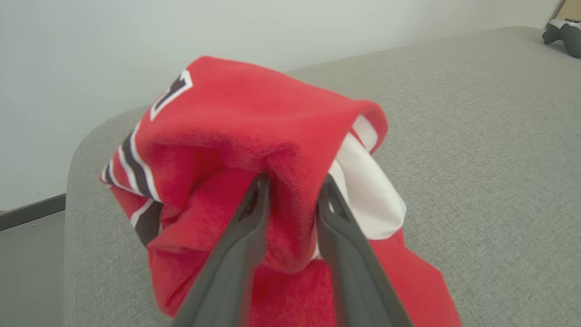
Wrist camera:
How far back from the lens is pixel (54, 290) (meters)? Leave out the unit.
0.548
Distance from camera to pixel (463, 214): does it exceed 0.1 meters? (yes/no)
yes
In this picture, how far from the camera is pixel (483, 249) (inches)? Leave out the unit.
7.8
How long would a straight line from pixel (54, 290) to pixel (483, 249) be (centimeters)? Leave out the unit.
75.5
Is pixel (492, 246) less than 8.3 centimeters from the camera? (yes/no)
no
